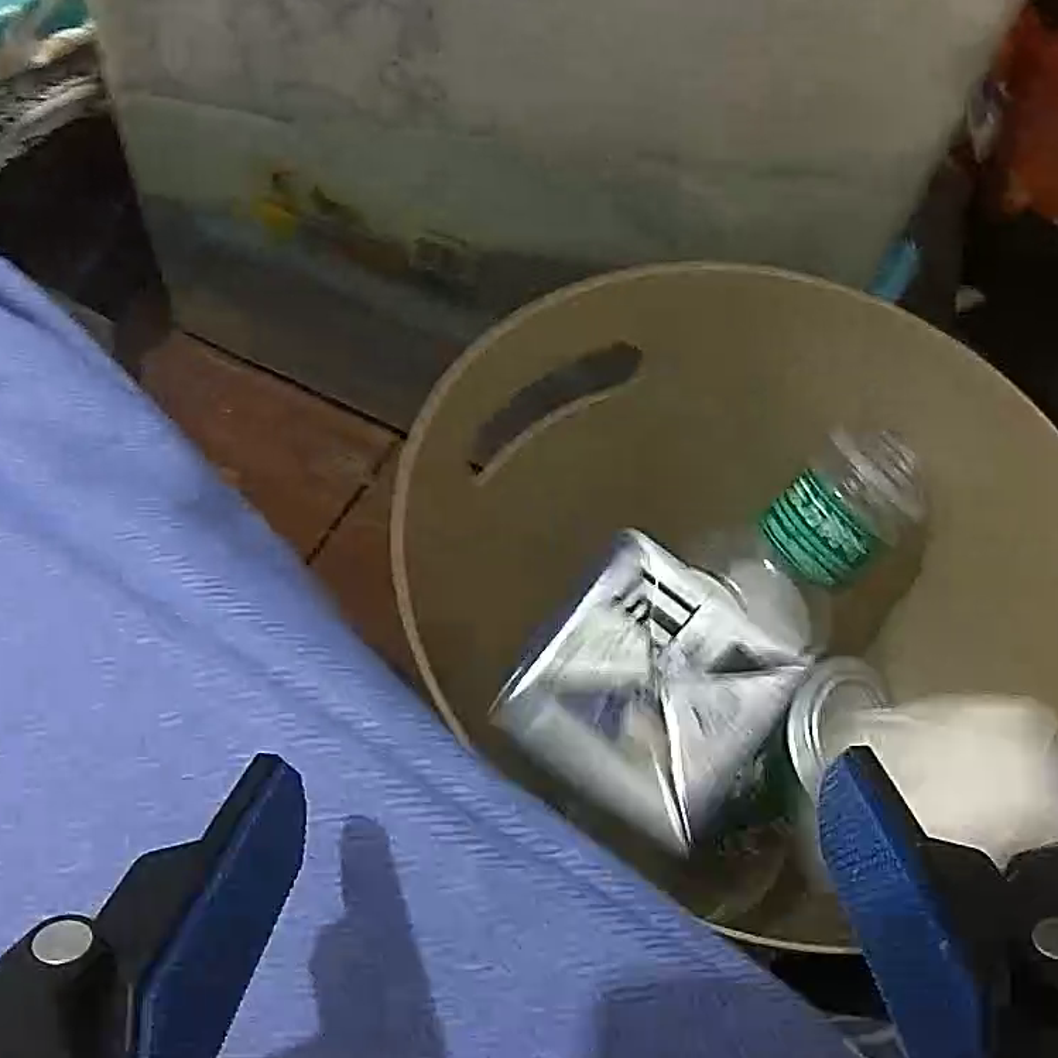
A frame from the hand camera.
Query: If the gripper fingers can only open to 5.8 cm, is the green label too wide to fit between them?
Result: no
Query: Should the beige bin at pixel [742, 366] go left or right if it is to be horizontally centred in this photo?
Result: left
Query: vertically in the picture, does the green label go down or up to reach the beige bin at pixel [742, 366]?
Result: up
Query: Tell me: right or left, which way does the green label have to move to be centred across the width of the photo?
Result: left
